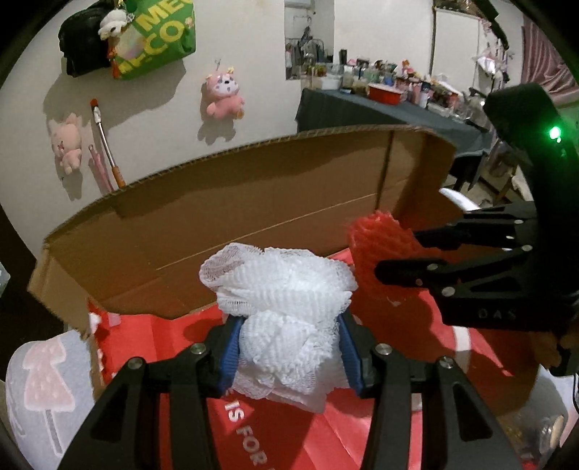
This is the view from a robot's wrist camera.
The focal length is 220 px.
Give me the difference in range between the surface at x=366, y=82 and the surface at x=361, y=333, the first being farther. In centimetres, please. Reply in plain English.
The depth of the surface at x=366, y=82 exceeds that of the surface at x=361, y=333 by 71.0 cm.
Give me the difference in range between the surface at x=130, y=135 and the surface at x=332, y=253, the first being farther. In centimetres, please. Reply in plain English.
In this image, the surface at x=130, y=135 is behind the surface at x=332, y=253 by roughly 46.7 cm.
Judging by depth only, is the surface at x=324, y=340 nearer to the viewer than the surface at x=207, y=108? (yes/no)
Yes.
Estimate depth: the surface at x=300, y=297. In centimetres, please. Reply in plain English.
The surface at x=300, y=297 is at a depth of 9.5 cm.
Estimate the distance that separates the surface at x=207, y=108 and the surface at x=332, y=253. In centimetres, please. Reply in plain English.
The segment joining the surface at x=207, y=108 and the surface at x=332, y=253 has a length of 89.2 cm.
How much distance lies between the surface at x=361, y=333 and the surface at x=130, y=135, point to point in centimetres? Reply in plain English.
The distance from the surface at x=361, y=333 to the surface at x=130, y=135 is 111.5 cm.
